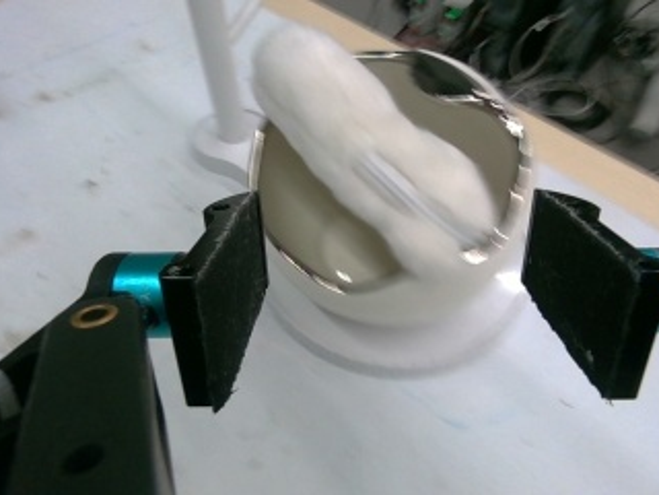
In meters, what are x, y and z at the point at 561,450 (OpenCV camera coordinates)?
(0.111, 0.097, 0.206)

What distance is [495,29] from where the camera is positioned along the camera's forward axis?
4.518 ft

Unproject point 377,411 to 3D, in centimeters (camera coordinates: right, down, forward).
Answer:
(2.4, 8.1, 22.1)

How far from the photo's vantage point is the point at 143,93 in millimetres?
383

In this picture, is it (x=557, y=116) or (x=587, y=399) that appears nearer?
(x=587, y=399)

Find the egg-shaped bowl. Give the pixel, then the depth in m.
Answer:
(388, 295), 0.175 m

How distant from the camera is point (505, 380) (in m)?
0.227

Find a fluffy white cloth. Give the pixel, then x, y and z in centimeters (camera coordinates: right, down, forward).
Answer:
(367, 133), at (1.4, -4.2, 16.5)

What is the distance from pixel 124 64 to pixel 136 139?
0.349 feet

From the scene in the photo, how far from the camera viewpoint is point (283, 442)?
0.704 feet

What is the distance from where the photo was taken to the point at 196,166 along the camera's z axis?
32.9 cm

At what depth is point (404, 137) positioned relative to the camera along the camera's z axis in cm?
16.7

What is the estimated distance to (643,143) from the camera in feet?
3.993

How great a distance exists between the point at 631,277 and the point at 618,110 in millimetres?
1549

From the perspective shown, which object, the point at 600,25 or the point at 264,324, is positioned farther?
the point at 600,25

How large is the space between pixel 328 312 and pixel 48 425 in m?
0.189

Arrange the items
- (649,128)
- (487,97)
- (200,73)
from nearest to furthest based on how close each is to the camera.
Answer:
1. (487,97)
2. (200,73)
3. (649,128)

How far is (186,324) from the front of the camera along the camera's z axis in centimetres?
7.7

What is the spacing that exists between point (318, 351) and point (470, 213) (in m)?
0.115
